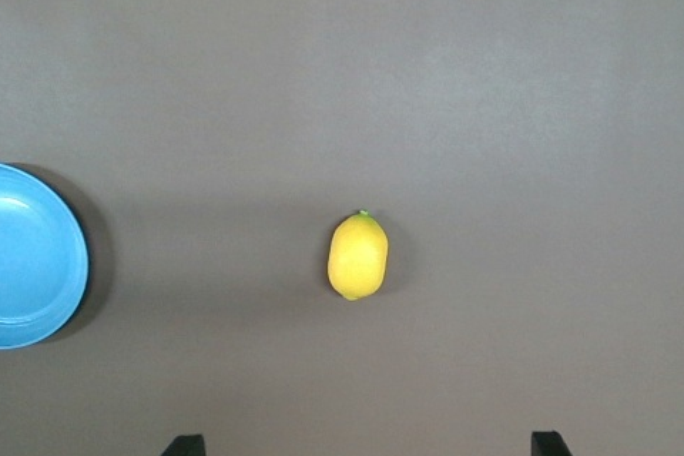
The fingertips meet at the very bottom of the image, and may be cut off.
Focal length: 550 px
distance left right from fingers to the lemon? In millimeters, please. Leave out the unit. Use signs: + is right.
-35
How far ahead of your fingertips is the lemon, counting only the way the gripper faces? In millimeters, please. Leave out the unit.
382
